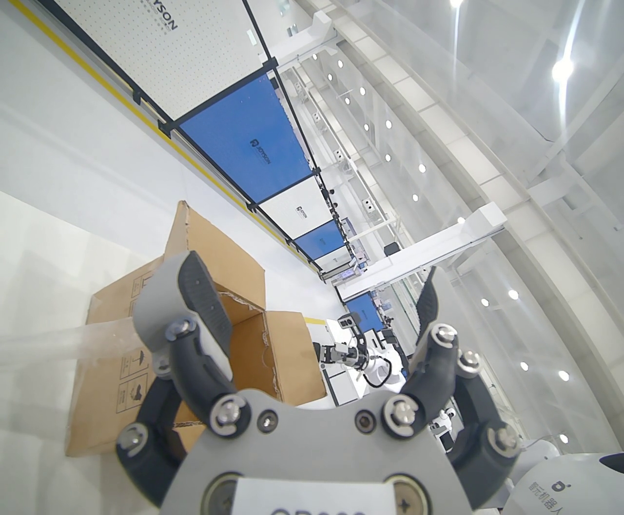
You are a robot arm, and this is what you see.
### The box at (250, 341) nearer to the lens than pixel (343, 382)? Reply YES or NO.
YES

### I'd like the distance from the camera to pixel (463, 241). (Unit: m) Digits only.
5.406

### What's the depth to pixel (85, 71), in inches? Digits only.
52.4

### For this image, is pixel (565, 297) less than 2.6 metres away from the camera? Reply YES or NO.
NO

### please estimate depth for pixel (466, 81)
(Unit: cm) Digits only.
507.7

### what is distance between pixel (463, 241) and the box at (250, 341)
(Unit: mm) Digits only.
6062

